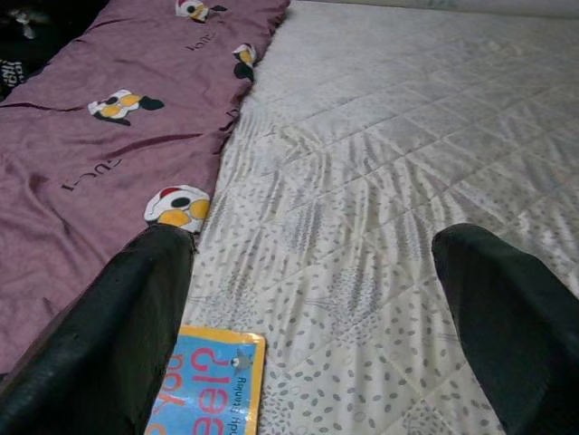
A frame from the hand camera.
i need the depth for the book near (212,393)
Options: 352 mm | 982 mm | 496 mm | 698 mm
352 mm
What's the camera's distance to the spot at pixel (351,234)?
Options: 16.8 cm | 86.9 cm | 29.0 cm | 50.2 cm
50.2 cm
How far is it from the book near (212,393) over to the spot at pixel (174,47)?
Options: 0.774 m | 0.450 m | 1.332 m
0.774 m
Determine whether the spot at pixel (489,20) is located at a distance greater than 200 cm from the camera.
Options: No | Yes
No
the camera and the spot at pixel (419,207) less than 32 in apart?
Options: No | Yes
Yes
